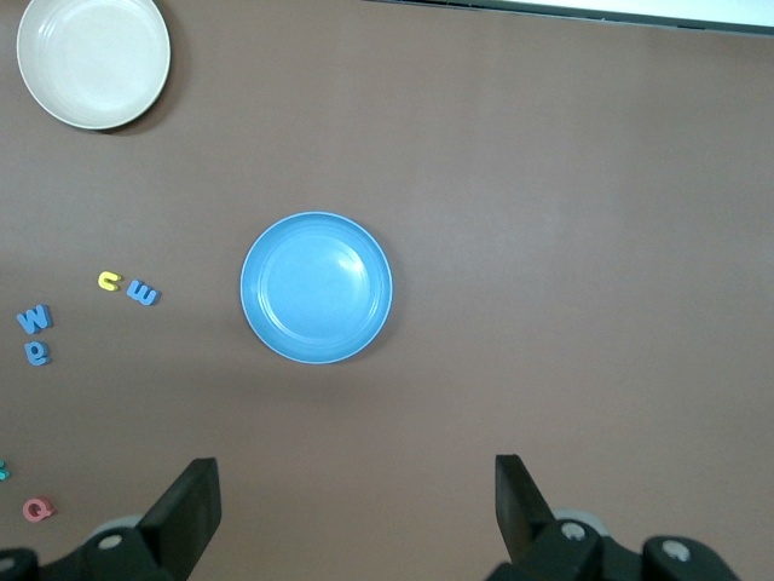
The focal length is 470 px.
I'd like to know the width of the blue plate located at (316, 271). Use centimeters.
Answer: 20 cm.
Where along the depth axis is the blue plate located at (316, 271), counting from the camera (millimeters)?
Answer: 626 mm.
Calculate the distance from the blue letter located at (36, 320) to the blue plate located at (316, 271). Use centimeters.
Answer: 39 cm.
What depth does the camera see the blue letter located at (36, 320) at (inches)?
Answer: 25 in.
